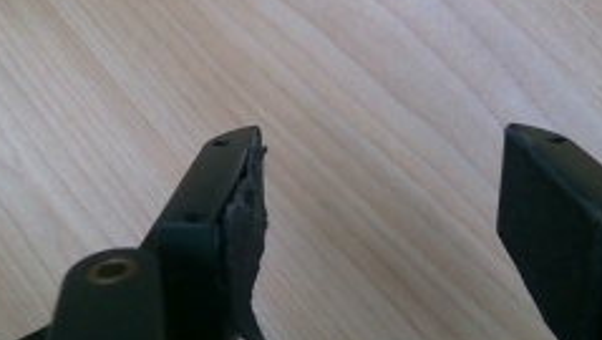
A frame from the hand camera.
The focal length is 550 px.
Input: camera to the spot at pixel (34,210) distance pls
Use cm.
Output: Roughly 16.5cm.
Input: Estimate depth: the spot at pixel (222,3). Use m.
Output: Estimated at 0.167m.
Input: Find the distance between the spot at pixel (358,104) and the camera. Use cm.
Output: Approximately 16.2cm.
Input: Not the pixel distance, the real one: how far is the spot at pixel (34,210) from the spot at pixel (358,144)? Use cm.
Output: They're about 9.6cm apart.
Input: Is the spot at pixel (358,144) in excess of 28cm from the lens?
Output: No.
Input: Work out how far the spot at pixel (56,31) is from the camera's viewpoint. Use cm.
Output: The depth is 17.0cm.
